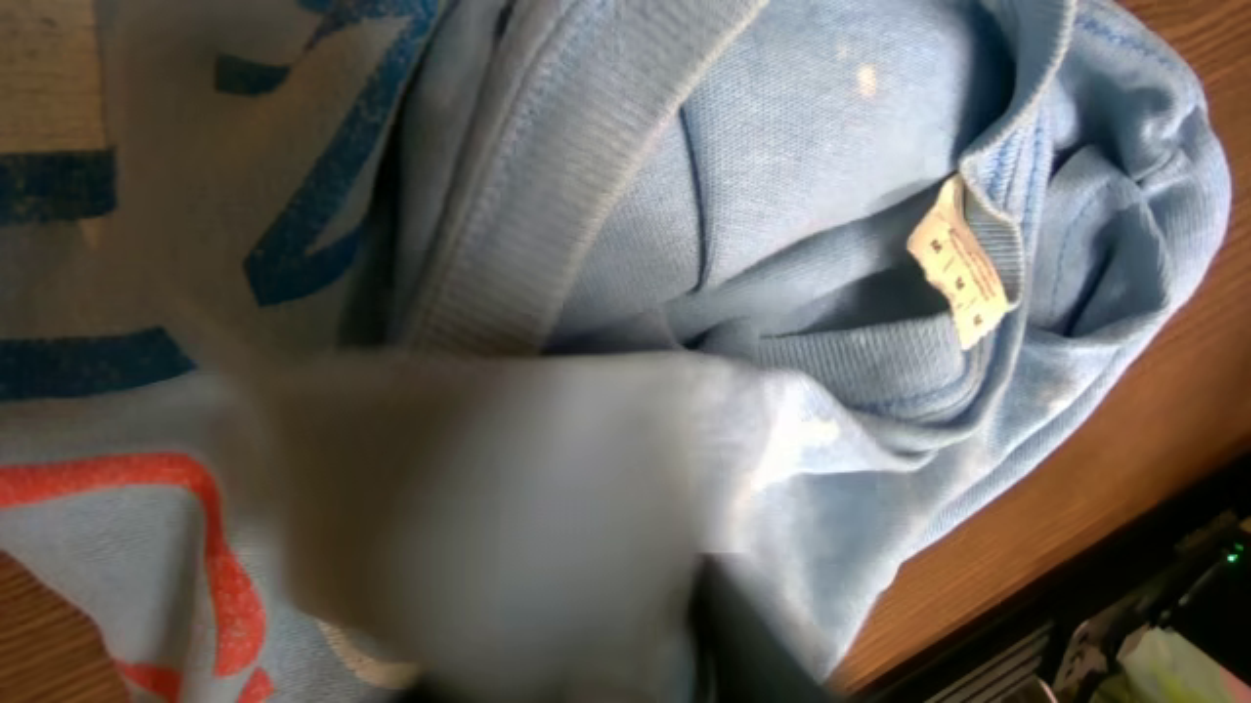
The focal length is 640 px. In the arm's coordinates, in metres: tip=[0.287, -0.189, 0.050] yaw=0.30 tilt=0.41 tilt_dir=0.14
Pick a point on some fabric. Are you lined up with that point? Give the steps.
Fabric: pixel (640, 186)
Going straight down, the gripper lands at: (622, 577)
Gap right in the picture ≈ 0.011 m
Gap up in the picture ≈ 0.052 m
Picture right, in the arm's axes = (cos(yaw), sin(yaw)) = (cos(0.30), sin(0.30)) = (0.955, 0.296)
Picture up, in the arm's axes = (-sin(yaw), cos(yaw)) = (-0.296, 0.955)
Move = gap right × picture right + gap up × picture up = 0.011 × (0.955, 0.296) + 0.052 × (-0.296, 0.955) = (-0.005, 0.053) m
New position = tip + move = (0.287, -0.189) + (-0.005, 0.053) = (0.282, -0.136) m
Length of the move = √((-0.005)² + 0.053²) = 0.053 m
Lined up (within 0.02 m)? 0.053 ≥ 0.02, so no
